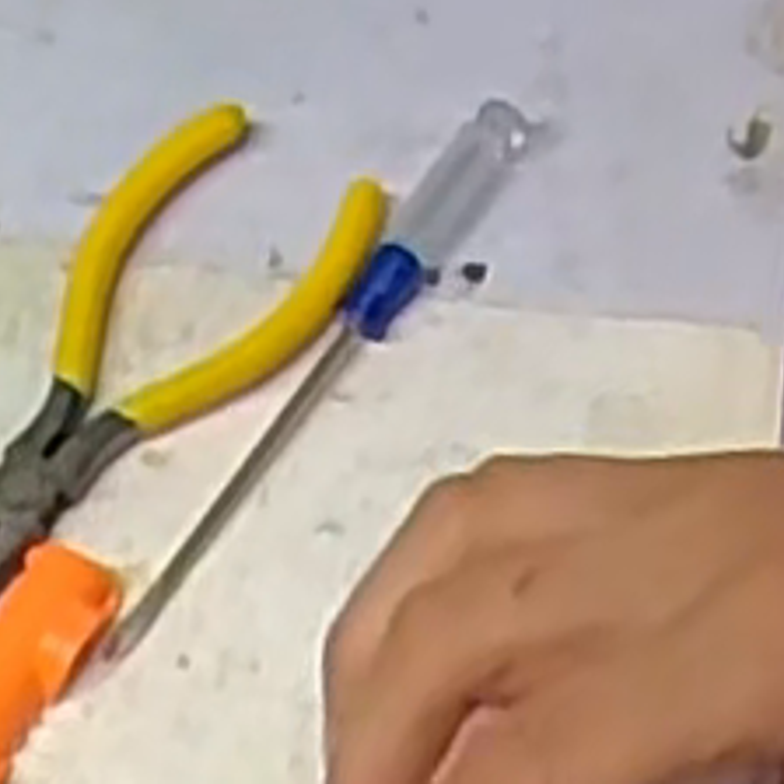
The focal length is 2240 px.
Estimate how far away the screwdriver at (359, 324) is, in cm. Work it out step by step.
Opposite edges: (526, 115), (101, 653)
Physical size across the line of sight ≈ 12.5 cm
Apparent size = √((526 − 101)² + (653 − 115)²) = 686 px
Distance from the camera = focal length × physical size ÷ apparent size = 2240 × 12.5 ÷ 686 = 40.8 cm
